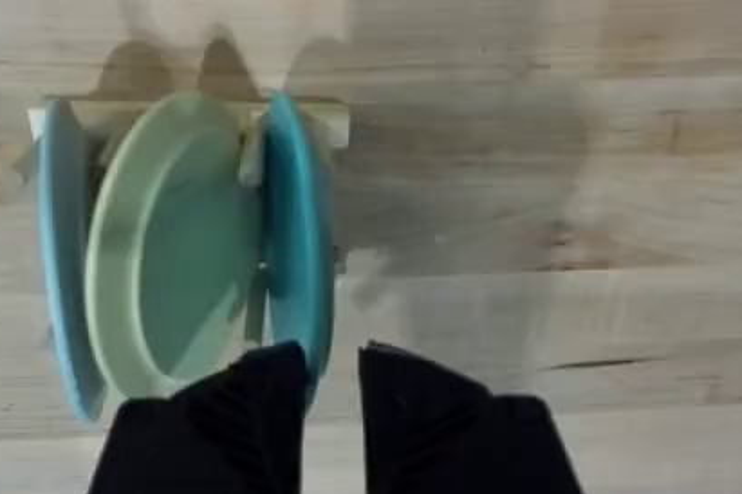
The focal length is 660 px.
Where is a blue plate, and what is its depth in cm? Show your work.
Pixel: (64, 154)
Edges: (58, 99), (78, 414)
Size in pixels = √((78 - 58)² + (414 - 99)²) = 316 px
Physical size ≈ 10.1 cm
Depth = focal length × physical size / size in pixels = 660 × 10.1 / 316 = 21.1 cm
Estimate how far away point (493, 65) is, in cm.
27.2
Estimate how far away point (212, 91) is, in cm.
27.1
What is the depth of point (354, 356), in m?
0.343
